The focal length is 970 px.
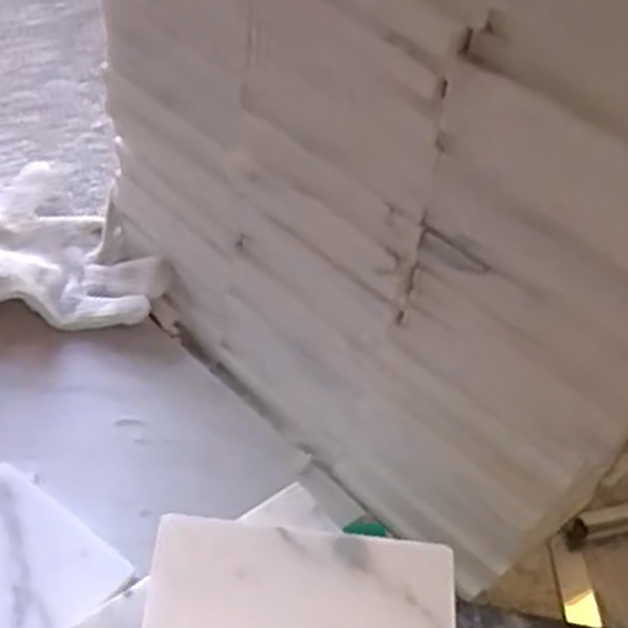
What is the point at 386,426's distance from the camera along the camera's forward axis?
50.3 cm

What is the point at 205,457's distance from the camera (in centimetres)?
54.4

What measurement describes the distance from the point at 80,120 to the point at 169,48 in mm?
285

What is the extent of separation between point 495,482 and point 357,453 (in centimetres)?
8.7

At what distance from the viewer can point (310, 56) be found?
401 millimetres

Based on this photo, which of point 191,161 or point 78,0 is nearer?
point 191,161

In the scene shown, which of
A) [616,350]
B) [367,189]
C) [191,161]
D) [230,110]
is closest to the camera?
[616,350]

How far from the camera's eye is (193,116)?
477 millimetres

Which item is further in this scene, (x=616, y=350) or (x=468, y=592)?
(x=468, y=592)

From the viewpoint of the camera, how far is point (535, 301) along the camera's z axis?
0.385 meters

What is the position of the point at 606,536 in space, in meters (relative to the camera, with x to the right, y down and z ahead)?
(0.156, 0.121, 0.547)

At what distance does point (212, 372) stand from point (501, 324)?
234 mm

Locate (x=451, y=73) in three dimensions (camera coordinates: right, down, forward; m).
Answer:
(0.046, -0.082, 0.348)

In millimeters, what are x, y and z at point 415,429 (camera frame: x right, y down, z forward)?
(49, 57, 489)

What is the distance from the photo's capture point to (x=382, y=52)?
1.203 ft

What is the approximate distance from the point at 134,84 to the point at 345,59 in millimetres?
157

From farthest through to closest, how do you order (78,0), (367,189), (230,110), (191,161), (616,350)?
(78,0), (191,161), (230,110), (367,189), (616,350)

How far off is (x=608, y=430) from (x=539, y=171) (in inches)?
4.33

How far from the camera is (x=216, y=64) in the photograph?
1.469 feet

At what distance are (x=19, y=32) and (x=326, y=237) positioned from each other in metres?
0.462

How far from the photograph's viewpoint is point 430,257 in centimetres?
40.8

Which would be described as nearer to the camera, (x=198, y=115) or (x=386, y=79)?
(x=386, y=79)

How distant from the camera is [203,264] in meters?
0.557
